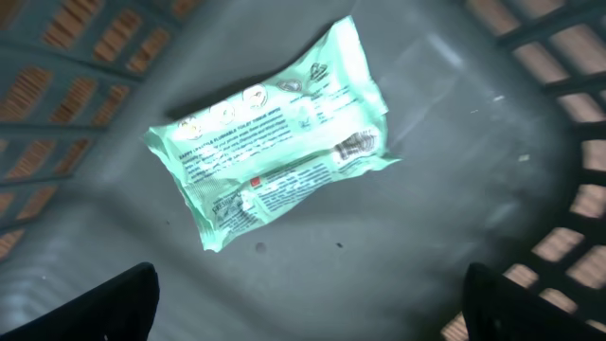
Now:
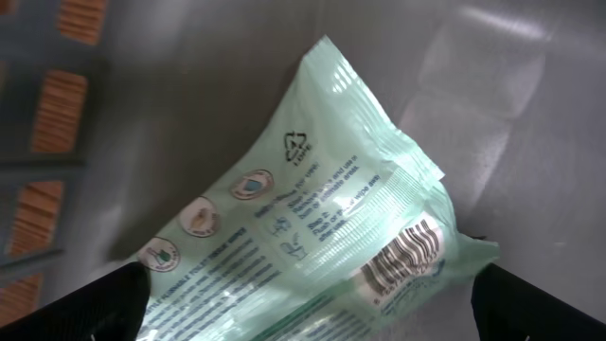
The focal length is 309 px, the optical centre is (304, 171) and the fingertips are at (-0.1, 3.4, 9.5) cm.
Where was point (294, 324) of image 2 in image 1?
[291, 167]
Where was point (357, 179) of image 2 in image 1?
[346, 97]
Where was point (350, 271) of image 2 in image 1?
[330, 143]
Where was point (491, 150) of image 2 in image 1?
[416, 116]
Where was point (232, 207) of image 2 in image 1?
[276, 95]
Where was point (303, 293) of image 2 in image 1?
[302, 150]
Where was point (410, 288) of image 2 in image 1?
[356, 162]
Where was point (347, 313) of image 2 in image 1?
[323, 165]
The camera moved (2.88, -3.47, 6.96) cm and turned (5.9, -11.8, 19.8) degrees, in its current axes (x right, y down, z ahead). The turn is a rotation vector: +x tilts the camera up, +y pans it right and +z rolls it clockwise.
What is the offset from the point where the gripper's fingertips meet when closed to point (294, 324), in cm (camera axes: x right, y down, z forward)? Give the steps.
Match in image 1: (291, 167)
Lens distortion: small
Without the rotation = (291, 167) rotated by (-5.9, 11.8, -19.8) degrees = (359, 192)
Disparity in y = 192 - 324 = -132 px
Pixels from centre = 192 - 171 = 21 px
Depth = (focal length * move down - pixels from centre * move ahead) / disparity = (309 * (-3.47) - 21 * 6.96) / (-132) = (-1072.23 - 146.16) / (-132) = -1218.39 / (-132) = 9.2 cm
Right of the camera = (x - centre x) * depth / focal length = (294 - 304) * 9.2 / 309 = -0.3 cm
Down from the camera = (y - centre y) * depth / focal length = (324 - 171) * 9.2 / 309 = 4.6 cm
From the fingertips = (right, down, depth) - fingertips = (-0.3, 4.6, 9.2) - (-0.1, 3.4, 9.5) = (-0.2, 1.2, -0.3) cm
Between the fingers? yes
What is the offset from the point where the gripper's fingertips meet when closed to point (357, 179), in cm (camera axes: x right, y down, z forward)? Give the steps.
Match in image 1: (346, 97)
Lens distortion: small
Without the rotation = (346, 97) rotated by (-5.9, 11.8, -19.8) degrees = (387, 106)
Disparity in y = 106 - 179 = -73 px
Pixels from centre = 106 - 171 = -65 px
Depth = (focal length * move down - pixels from centre * move ahead) / disparity = (309 * (-3.47) - (-65) * 6.96) / (-73) = (-1072.23 - (-452.4)) / (-73) = -619.83 / (-73) = 8.5 cm
Right of the camera = (x - centre x) * depth / focal length = (357 - 304) * 8.5 / 309 = 1.5 cm
Down from the camera = (y - centre y) * depth / focal length = (179 - 171) * 8.5 / 309 = 0.2 cm
From the fingertips = (right, down, depth) - fingertips = (1.5, 0.2, 8.5) - (-0.1, 3.4, 9.5) = (1.6, -3.2, -1.0) cm
Between the fingers? no
